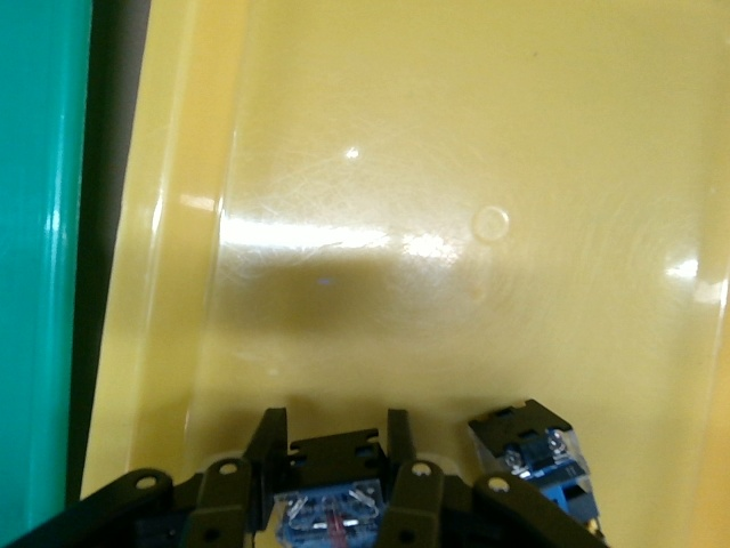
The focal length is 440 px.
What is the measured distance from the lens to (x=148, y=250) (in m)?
0.145

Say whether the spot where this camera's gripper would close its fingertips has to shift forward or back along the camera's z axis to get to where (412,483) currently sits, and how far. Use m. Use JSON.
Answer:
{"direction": "back", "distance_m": 0.053}

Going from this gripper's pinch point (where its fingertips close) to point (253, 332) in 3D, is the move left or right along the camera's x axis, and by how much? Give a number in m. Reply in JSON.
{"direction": "left", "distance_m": 0.035}

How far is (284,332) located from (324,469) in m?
0.057

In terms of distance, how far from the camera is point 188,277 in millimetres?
161

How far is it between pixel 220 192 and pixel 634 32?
183 mm

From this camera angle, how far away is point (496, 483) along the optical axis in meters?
0.108

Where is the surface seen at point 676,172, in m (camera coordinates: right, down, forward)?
(0.132, -0.044, 0.186)

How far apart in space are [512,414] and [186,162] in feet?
0.502

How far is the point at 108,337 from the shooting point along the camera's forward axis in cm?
14.5

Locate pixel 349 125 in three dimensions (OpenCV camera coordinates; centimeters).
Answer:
(-0.7, -6.0, 17.6)

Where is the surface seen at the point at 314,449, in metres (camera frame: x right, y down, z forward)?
(-0.018, 0.059, 0.149)

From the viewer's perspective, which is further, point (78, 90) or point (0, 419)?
point (0, 419)

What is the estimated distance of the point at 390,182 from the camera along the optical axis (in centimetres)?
17.8

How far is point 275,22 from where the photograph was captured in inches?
6.75

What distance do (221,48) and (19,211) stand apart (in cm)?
10.1

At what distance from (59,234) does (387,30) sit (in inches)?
5.63

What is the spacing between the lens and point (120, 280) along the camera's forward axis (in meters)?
0.145

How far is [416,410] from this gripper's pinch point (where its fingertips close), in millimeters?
36

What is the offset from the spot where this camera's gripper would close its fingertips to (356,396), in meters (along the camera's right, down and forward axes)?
(0.006, -0.011, 0.016)

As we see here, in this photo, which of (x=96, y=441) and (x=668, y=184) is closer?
(x=96, y=441)

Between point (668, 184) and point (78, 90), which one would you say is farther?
point (668, 184)

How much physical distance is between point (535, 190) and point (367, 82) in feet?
0.266

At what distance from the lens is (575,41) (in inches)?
7.14

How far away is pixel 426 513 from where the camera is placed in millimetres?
94
